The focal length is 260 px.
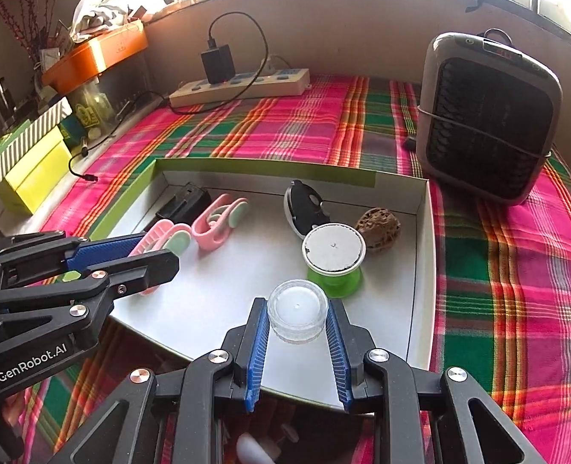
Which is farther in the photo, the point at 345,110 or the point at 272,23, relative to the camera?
the point at 272,23

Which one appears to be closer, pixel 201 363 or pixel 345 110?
pixel 201 363

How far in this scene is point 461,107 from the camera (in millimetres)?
145

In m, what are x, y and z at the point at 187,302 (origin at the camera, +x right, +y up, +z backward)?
(-0.067, -0.047, -0.165)

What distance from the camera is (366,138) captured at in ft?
0.841

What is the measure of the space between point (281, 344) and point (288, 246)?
2.70 inches

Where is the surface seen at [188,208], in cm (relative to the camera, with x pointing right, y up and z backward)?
(-7.8, 1.9, -20.1)

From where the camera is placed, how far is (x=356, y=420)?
10.7cm

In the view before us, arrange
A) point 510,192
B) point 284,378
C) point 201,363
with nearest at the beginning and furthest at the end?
1. point 201,363
2. point 284,378
3. point 510,192

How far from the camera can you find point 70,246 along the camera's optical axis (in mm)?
116

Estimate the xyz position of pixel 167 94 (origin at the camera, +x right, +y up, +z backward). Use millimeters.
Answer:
(-286, 333, -528)

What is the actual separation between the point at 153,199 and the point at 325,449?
249 millimetres

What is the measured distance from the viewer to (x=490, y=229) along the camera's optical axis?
165 millimetres

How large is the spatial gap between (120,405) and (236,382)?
0.038m

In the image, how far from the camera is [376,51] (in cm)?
36.1

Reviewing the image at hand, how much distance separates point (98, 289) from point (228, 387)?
0.221ft

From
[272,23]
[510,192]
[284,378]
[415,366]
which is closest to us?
[415,366]

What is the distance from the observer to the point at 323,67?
0.419m

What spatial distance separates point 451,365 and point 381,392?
0.087 meters

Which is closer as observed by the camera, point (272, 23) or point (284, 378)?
point (284, 378)

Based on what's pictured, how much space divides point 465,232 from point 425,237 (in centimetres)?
5.8

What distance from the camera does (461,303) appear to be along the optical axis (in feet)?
0.444

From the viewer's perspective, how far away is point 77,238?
0.122 meters
